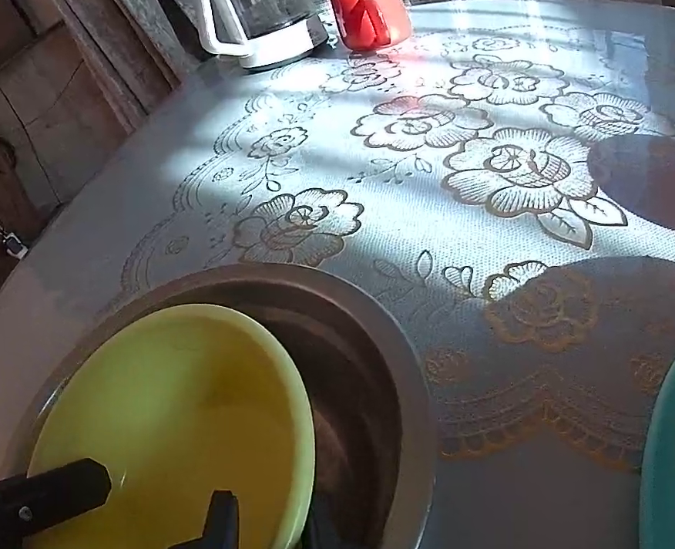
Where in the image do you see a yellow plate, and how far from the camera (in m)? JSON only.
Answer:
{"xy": [169, 449], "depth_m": 0.151}

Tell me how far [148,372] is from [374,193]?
0.203 metres

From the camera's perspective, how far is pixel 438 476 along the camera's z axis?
0.535ft

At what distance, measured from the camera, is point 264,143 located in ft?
1.408

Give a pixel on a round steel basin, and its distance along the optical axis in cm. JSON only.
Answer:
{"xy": [377, 380], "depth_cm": 14.7}

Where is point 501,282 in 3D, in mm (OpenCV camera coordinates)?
(81, 1, 226)

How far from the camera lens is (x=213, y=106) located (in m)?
0.571

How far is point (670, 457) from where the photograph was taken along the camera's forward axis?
12.8 centimetres

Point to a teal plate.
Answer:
[669,533]

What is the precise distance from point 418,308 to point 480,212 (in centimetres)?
8.2

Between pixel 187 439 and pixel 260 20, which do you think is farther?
pixel 260 20

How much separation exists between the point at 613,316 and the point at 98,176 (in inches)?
22.34

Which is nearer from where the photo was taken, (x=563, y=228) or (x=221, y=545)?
(x=221, y=545)

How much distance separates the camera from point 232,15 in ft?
1.822

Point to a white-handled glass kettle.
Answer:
[255,6]

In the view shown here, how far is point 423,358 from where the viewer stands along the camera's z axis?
20.6cm

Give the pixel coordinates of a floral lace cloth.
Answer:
(468, 163)

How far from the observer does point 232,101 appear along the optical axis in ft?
1.839

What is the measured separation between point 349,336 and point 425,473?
2.39 inches

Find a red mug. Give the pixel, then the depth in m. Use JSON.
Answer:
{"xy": [364, 14], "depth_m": 0.507}

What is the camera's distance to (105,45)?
105.2 centimetres

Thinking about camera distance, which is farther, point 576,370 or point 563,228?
point 563,228

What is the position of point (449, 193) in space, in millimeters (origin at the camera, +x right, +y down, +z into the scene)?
(71, -53, 291)
